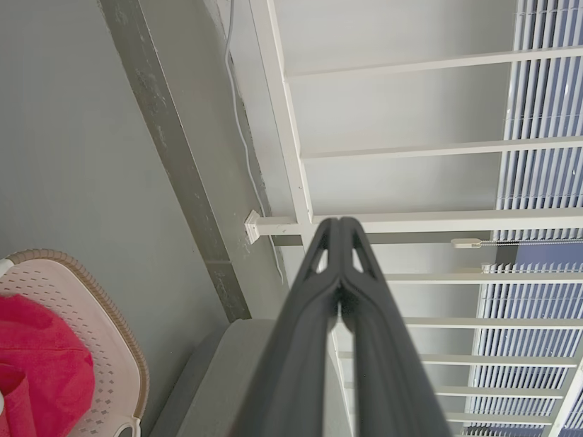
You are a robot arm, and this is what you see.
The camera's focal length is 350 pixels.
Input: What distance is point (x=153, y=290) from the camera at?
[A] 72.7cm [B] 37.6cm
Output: [A]
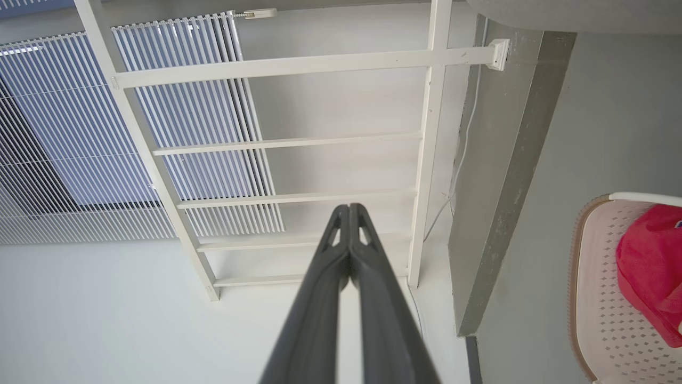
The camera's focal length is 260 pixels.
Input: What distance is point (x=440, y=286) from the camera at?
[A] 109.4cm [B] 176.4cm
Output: [A]
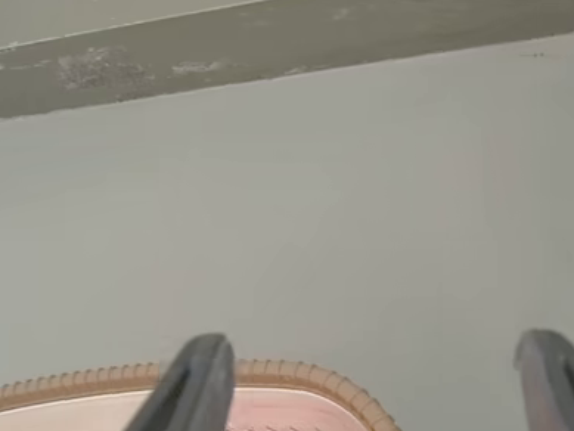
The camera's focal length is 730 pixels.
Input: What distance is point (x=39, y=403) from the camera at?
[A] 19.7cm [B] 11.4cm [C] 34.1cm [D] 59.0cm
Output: [C]
